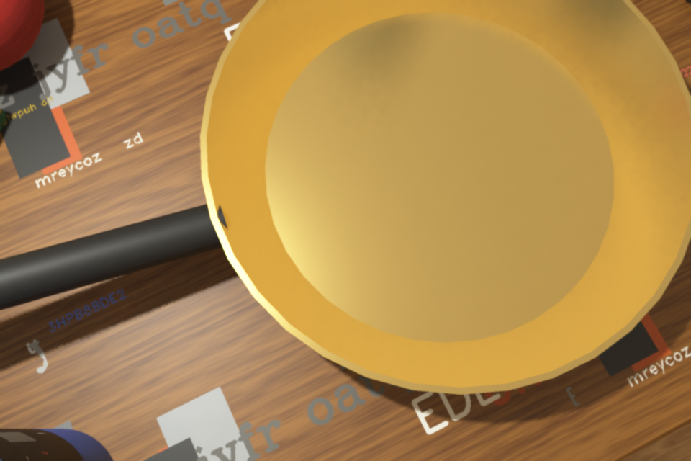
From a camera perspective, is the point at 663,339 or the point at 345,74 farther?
the point at 345,74

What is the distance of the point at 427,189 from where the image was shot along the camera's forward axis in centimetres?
38.6

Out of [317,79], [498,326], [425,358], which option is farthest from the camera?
[317,79]

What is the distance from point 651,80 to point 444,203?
0.12 meters

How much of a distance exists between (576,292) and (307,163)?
6.05 inches

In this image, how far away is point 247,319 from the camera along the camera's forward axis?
1.217ft

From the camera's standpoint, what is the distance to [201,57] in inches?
16.10

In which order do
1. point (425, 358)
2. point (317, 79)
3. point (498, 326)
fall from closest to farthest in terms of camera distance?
point (425, 358)
point (498, 326)
point (317, 79)

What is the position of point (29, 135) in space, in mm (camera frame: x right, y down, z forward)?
(-171, -52, 396)

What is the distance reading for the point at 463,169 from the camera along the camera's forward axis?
389 mm

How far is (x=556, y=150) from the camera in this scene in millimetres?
392

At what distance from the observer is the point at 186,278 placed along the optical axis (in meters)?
0.38

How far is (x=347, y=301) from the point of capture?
1.213 ft

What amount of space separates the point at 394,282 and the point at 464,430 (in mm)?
80

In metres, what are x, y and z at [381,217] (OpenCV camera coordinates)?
(0.019, -0.007, 0.382)

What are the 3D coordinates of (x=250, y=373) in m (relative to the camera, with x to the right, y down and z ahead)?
(-0.047, 0.071, 0.364)

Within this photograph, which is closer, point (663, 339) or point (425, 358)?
point (425, 358)

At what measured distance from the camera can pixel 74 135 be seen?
0.40m

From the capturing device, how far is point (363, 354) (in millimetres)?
334

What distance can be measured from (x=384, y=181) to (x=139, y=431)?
0.18 meters

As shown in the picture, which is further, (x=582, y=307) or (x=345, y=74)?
(x=345, y=74)

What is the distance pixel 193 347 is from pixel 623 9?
0.28 meters

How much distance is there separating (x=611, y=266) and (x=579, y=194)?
0.04m
